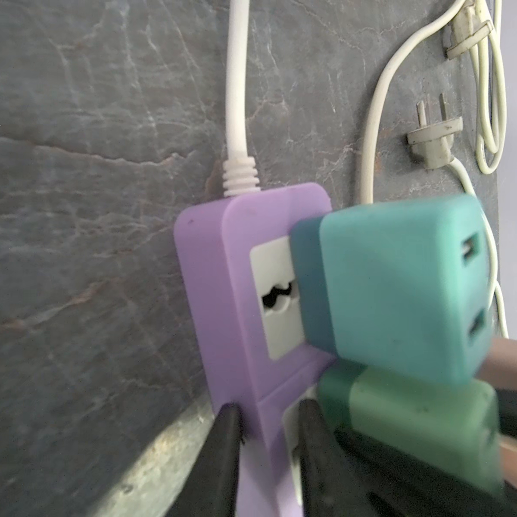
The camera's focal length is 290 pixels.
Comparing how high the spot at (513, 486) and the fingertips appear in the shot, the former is lower.
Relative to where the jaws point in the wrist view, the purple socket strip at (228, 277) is 1.8 inches up.
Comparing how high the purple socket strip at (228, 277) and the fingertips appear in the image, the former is higher.
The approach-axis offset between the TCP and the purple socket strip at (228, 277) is 0.3 inches.
